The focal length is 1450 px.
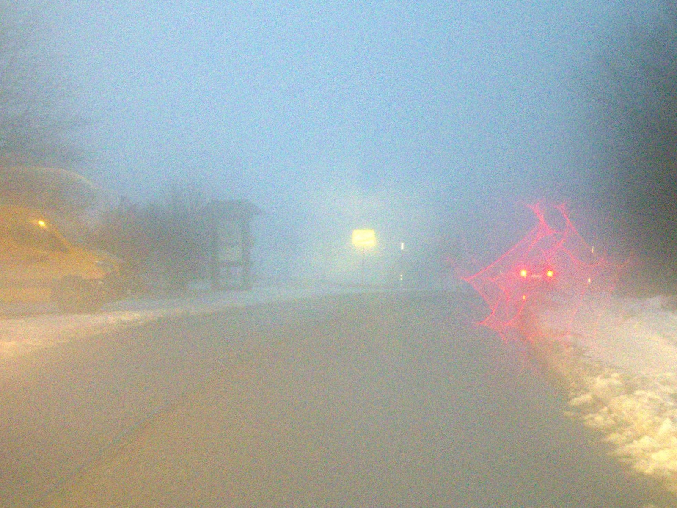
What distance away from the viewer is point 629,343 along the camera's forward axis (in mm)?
20127

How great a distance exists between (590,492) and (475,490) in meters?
0.69

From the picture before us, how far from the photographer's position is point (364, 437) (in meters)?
10.9

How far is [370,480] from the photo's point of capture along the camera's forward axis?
29.6 ft

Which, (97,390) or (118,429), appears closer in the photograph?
(118,429)

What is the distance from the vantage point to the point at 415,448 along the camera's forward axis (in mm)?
10444

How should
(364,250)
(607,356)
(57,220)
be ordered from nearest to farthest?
1. (607,356)
2. (57,220)
3. (364,250)

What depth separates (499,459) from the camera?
10079 millimetres

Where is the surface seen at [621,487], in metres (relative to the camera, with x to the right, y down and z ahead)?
(1.75, 1.43, 8.93)

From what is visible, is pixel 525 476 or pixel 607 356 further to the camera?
pixel 607 356

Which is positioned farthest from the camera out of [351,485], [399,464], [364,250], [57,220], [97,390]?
[364,250]

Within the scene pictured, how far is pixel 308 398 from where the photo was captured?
1379 cm

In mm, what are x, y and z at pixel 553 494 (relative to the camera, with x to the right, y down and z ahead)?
(1276, 1416, 8596)

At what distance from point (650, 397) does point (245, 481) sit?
167 inches

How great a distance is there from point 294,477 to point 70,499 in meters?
1.66

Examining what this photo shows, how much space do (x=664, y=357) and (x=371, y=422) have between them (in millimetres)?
6348

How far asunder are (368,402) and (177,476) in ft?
14.0

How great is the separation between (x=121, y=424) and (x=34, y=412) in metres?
0.96

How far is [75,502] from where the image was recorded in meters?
8.11

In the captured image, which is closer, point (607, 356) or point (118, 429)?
point (118, 429)

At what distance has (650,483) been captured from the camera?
30.1ft

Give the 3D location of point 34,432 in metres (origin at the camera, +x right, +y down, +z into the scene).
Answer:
(-2.30, 1.34, 10.96)

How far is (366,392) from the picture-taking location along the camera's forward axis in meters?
14.3
